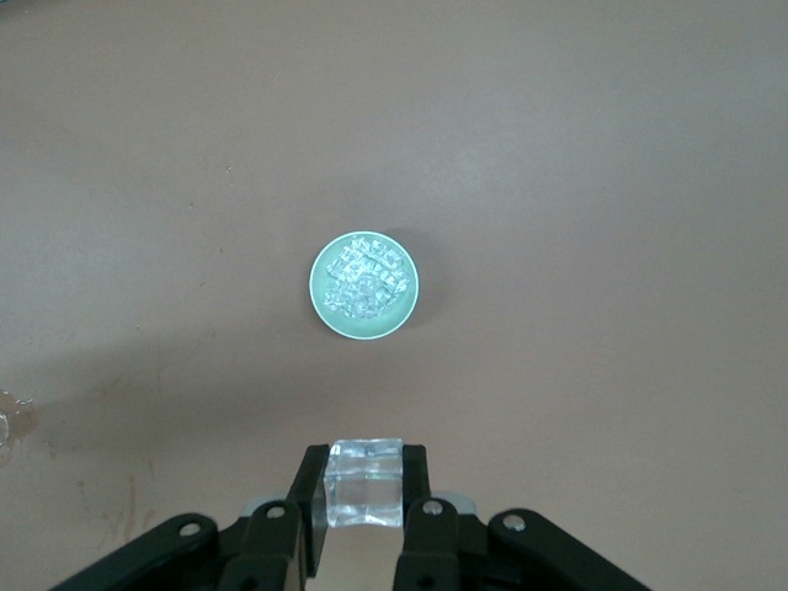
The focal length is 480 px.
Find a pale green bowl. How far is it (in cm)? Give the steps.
Position in the image: (362, 329)
Edge pixels: (309, 285), (418, 285)
Size in pixels = 418 − 309 = 109 px
Physical size ≈ 13.4 cm
Depth = focal length × physical size / size in pixels = 480 × 13.4 / 109 = 59.0 cm
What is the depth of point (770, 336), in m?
0.64
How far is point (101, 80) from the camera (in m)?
0.60
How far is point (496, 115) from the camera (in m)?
0.60
